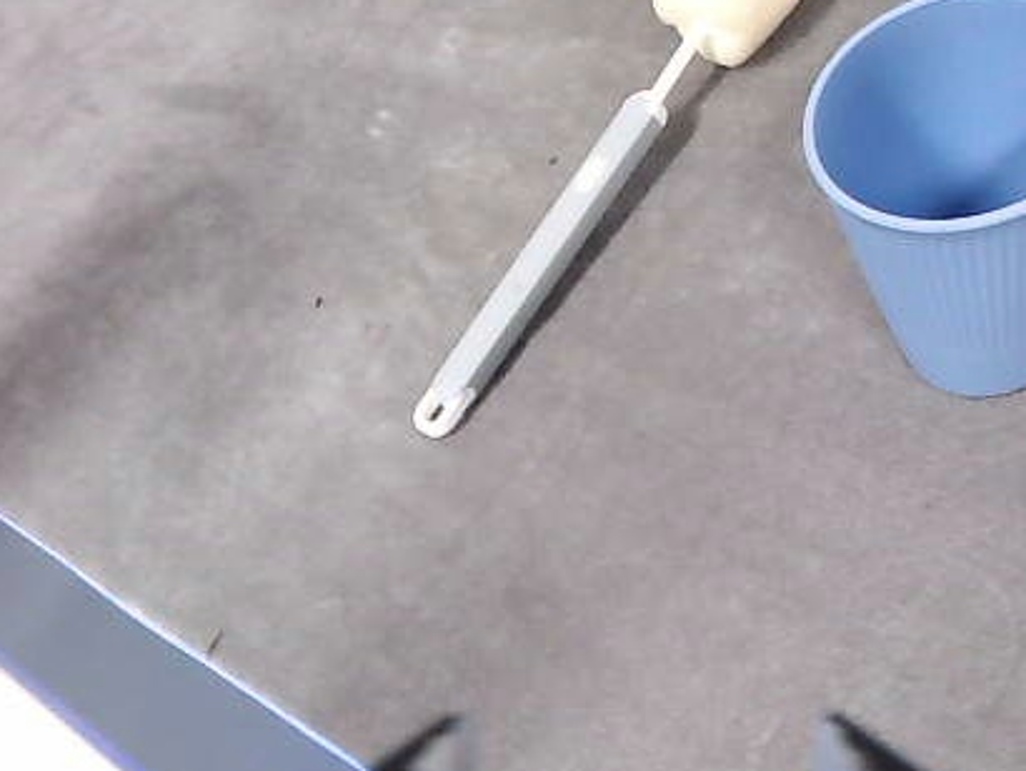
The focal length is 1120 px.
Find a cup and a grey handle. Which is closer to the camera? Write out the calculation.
Cup: pixel (962, 126), depth ≈ 34.9 cm
Grey handle: pixel (634, 128), depth ≈ 45.6 cm
Comparison: 34.9 < 45.6
Closer to the camera: cup
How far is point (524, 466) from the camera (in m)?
0.432
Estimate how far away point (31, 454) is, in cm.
52.9
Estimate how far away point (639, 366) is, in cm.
43.2
